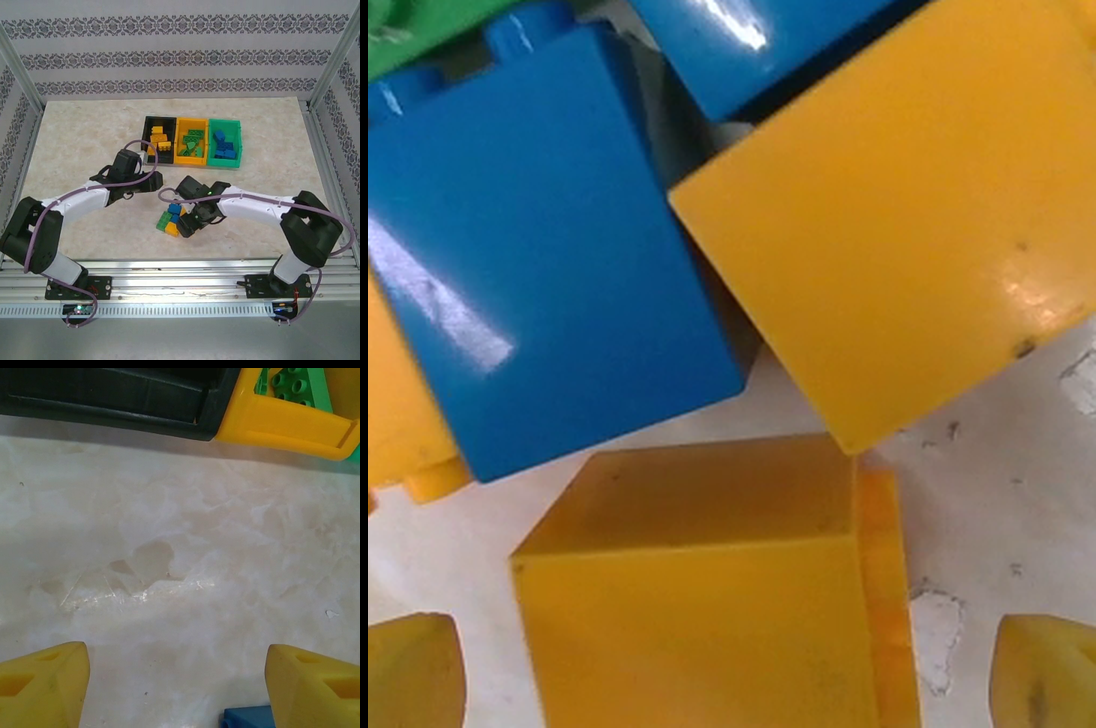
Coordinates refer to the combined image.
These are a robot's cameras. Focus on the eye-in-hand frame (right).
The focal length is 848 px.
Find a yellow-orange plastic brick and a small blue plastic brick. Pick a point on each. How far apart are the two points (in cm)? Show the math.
Yellow-orange plastic brick: at (938, 200), depth ≈ 7.7 cm
Small blue plastic brick: at (540, 256), depth ≈ 8.2 cm
Offset in the image plane ≈ 3.8 cm
Depth offset = 8.2 − 7.7 = 0.5 cm
Straight-line distance = √(offset in the image plane² + depth offset²) = √(3.8² + 0.5²) = 3.8 cm
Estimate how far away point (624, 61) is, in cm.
8.5
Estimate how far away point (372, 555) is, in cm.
13.2
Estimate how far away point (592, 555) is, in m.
0.084
